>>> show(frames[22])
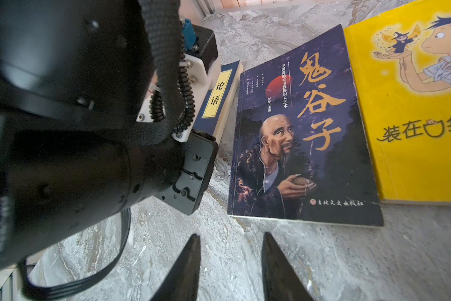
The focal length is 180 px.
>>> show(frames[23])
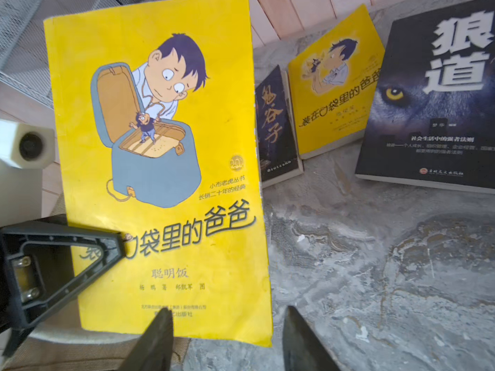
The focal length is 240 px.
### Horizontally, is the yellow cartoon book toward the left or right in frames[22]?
right

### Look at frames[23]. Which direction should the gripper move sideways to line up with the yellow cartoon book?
left

